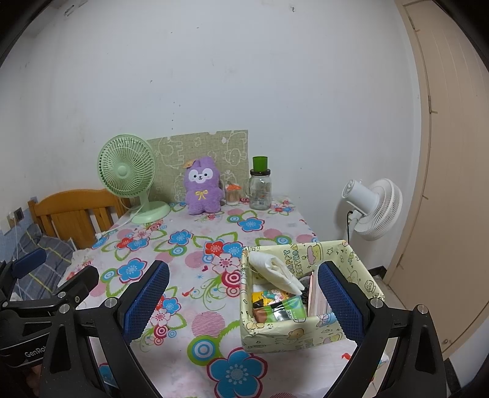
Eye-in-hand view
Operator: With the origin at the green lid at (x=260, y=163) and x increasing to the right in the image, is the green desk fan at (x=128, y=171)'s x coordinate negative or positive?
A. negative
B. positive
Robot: A
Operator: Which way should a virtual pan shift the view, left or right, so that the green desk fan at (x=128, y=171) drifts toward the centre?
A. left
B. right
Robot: A
